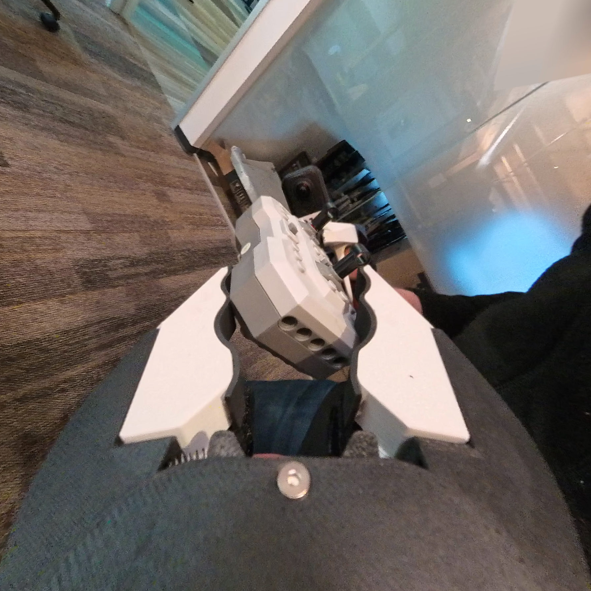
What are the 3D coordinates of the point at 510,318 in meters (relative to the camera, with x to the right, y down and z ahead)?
(0.196, 0.021, 0.244)

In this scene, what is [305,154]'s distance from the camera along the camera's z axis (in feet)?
7.560

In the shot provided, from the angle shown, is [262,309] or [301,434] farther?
[301,434]

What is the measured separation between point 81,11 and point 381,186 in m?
2.052

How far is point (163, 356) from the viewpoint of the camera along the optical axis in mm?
80

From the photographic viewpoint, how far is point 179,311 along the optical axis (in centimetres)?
9.7

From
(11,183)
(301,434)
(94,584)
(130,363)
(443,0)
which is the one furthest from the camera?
(443,0)

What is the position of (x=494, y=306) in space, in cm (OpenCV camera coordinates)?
(21.3, 1.1, 28.6)

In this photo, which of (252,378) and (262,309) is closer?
(262,309)

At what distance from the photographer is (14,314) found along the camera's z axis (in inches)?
31.45

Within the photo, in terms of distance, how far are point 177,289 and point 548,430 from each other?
133.0cm

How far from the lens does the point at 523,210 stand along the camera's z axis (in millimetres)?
1117

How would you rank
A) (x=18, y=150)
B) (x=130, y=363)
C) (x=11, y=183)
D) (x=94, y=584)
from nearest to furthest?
(x=94, y=584)
(x=130, y=363)
(x=11, y=183)
(x=18, y=150)

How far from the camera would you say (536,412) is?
18.4cm

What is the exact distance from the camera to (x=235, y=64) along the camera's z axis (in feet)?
4.853

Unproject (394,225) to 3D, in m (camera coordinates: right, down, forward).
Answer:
(1.339, -0.950, 3.633)

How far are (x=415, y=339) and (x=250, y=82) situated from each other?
1.892 meters

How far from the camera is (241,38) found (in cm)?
142.4

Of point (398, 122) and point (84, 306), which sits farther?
point (398, 122)

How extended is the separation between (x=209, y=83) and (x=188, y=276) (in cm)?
117.5

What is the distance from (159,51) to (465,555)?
301.0 cm

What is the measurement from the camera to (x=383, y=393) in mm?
69

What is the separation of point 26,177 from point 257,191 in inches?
43.67
